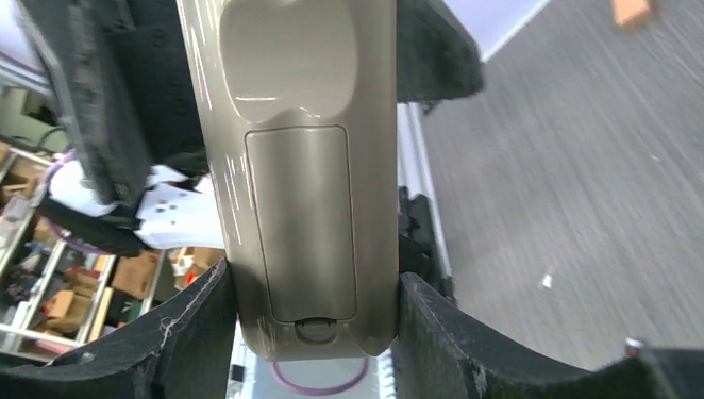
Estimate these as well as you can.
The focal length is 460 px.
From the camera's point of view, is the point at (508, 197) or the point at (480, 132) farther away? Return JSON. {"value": "point at (480, 132)"}
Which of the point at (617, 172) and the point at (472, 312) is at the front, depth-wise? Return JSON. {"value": "point at (617, 172)"}
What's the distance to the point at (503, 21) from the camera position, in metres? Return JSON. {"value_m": 0.629}
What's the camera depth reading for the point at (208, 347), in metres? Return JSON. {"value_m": 0.106}
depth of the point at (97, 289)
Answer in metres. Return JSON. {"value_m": 3.163}
